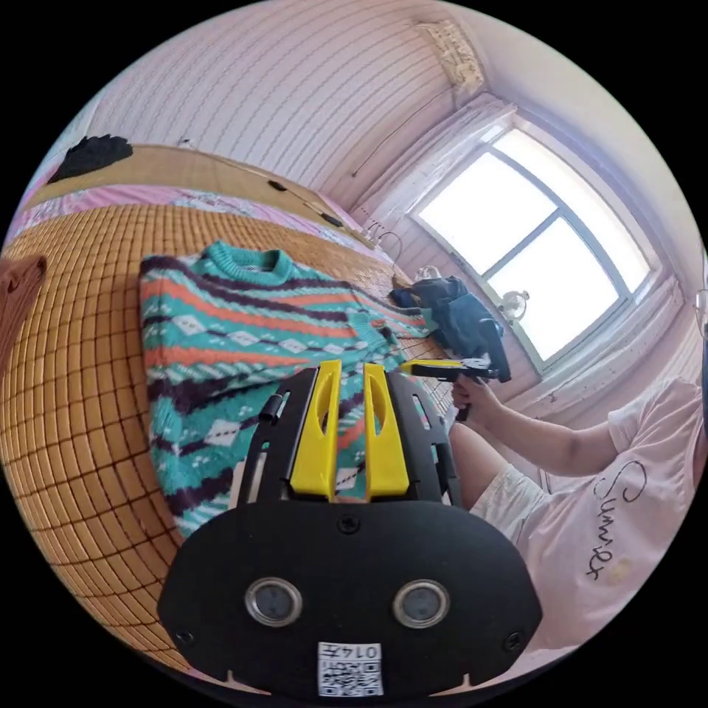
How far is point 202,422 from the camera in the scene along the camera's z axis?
0.166m

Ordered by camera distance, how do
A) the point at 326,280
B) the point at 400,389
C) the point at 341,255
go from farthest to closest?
the point at 341,255
the point at 326,280
the point at 400,389

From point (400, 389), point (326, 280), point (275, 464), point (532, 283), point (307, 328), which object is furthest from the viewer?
point (532, 283)

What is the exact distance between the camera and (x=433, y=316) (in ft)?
2.686

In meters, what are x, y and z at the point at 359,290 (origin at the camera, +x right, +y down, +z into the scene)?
(0.005, -0.205, 0.593)

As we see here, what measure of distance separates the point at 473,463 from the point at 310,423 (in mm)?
543

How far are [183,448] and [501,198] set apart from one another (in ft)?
7.714

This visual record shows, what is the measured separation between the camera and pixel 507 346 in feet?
4.903

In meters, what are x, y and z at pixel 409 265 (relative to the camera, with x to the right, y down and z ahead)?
(0.479, -0.884, 1.779)

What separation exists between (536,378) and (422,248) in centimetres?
152.8

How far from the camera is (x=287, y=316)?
1.148ft

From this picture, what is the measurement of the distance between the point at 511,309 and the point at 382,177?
1.650 meters

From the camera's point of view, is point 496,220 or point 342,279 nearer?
point 342,279

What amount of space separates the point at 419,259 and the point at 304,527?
2021 mm

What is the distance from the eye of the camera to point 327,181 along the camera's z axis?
136.9cm

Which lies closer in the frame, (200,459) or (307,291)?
(200,459)

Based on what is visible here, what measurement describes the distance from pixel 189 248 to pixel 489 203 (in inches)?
85.36

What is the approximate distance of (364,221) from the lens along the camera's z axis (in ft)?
5.652

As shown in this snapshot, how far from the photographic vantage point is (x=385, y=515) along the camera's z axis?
0.047 meters

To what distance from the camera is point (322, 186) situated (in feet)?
4.610

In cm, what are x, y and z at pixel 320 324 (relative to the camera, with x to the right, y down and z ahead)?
(-7.3, -6.9, 39.6)

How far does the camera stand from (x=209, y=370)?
0.198m

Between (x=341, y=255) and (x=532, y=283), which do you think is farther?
(x=532, y=283)
